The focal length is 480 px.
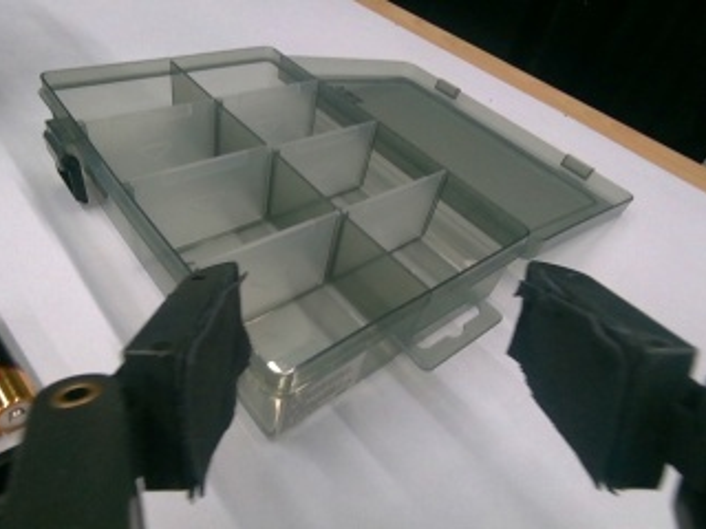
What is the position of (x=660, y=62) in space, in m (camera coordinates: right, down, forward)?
(1.084, -0.713, 1.712)

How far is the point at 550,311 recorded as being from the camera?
0.085 m

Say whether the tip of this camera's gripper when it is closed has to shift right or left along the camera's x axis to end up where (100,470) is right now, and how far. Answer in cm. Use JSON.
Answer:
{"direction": "left", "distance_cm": 3.3}

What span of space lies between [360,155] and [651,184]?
0.224 metres

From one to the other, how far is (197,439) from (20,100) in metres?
0.293

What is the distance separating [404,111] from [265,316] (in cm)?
21.4

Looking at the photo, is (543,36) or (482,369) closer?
(482,369)

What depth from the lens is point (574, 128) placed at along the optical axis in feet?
1.257

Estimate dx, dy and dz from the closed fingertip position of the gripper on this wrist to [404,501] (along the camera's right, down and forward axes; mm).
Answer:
(11, 70, 43)

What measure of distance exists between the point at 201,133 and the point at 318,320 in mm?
114

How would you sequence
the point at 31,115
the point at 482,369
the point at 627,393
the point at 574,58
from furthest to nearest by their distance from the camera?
the point at 574,58, the point at 31,115, the point at 482,369, the point at 627,393

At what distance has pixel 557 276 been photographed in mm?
91

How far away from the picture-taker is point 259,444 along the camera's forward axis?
15.9cm

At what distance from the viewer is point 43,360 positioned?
0.164 metres

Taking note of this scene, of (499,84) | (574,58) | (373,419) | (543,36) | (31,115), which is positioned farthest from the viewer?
(574,58)

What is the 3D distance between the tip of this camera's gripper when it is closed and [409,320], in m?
0.047

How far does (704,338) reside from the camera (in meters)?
0.238

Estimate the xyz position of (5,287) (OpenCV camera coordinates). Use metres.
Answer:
(-0.135, 0.009, 0.181)

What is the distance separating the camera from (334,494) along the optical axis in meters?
0.152

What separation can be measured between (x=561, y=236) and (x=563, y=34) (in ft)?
4.885

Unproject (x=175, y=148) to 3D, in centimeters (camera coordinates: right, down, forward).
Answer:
(-8.7, -5.7, 23.1)

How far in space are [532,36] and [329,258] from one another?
4.983 feet

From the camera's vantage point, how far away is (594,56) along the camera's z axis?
1.832m

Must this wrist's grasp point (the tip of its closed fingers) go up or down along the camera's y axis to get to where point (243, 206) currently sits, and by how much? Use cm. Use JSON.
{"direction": "up", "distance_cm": 3.3}

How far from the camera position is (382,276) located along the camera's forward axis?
0.180 meters

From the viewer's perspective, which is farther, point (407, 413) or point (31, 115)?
point (31, 115)

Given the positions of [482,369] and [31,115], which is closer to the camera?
[482,369]
